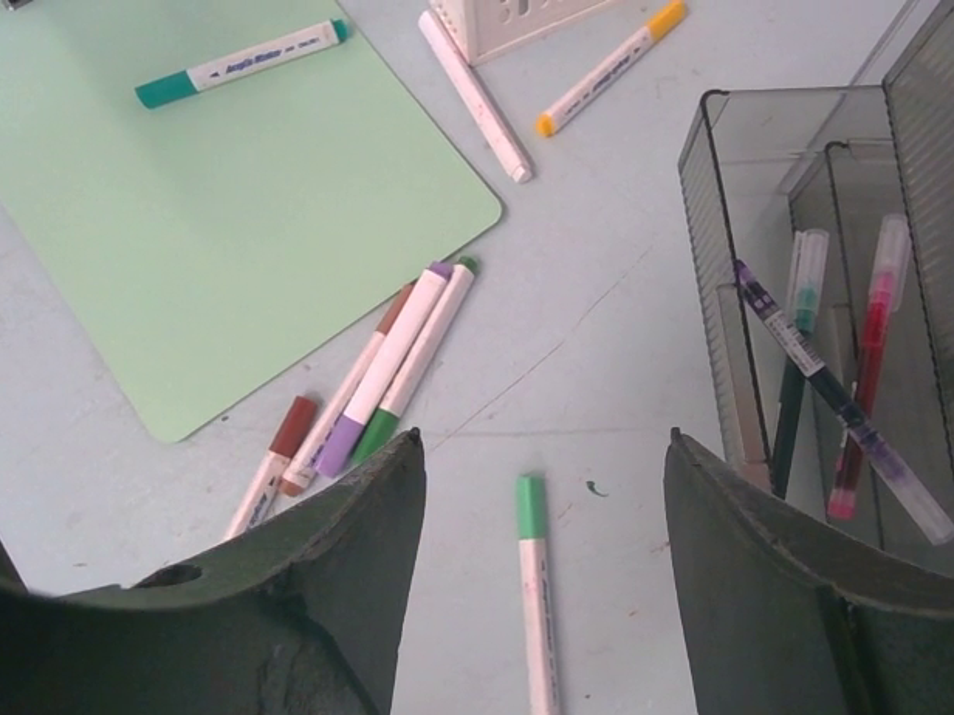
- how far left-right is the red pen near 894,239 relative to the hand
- 15.8 centimeters right
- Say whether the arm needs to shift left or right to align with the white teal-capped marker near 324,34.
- left
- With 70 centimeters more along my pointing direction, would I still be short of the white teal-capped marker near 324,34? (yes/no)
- no
